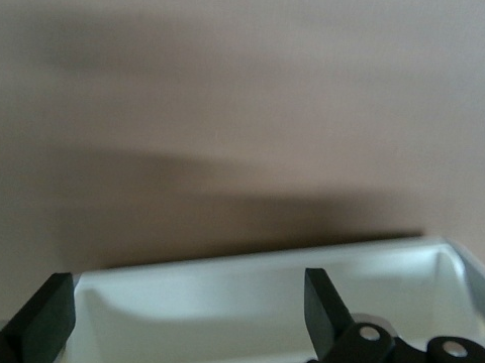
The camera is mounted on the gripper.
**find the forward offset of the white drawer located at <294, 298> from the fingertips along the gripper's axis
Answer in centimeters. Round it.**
10

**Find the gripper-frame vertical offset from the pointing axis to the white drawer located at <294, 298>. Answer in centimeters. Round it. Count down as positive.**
6

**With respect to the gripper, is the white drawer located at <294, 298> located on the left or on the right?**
right

